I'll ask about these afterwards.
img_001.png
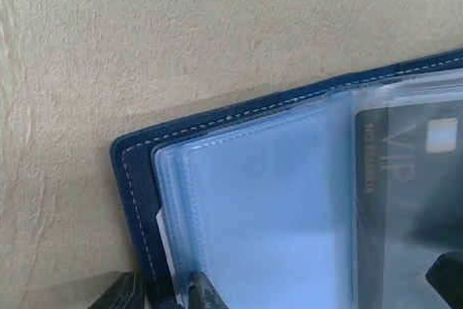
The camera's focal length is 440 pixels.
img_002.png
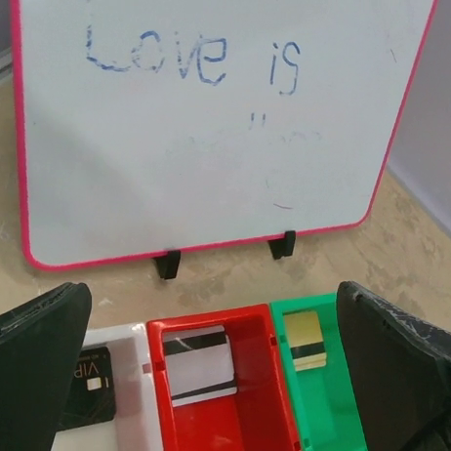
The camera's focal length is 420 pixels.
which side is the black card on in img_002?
left
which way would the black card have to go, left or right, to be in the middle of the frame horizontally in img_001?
left
